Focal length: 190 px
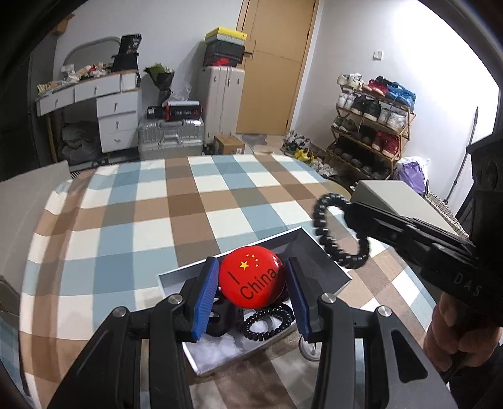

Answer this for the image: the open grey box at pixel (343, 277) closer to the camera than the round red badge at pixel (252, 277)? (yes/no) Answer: No.
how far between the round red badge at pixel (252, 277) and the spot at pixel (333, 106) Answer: ~212.8 cm.
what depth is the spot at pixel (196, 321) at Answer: ~6.7 cm.
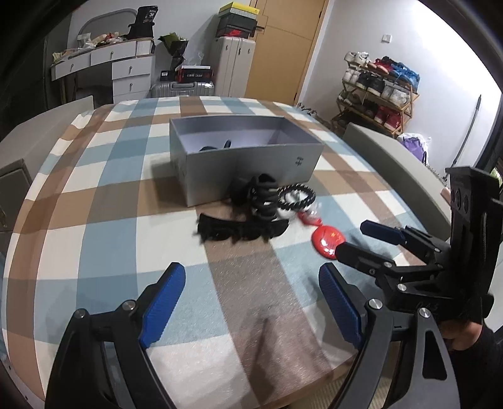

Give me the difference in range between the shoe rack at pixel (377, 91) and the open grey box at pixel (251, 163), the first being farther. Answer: ~80.3 cm.
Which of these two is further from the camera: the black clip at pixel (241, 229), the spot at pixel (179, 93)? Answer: The spot at pixel (179, 93).
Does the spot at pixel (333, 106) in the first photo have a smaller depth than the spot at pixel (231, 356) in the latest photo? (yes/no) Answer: No.
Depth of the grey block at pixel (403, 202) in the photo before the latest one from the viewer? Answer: ~42.3 cm.
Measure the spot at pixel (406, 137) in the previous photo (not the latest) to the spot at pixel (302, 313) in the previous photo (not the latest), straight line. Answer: ~159.4 cm.
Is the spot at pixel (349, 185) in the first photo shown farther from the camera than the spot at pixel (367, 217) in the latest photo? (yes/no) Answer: Yes.
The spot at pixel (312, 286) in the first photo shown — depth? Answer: ~8.7 cm.
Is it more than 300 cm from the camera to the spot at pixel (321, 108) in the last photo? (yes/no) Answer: No.
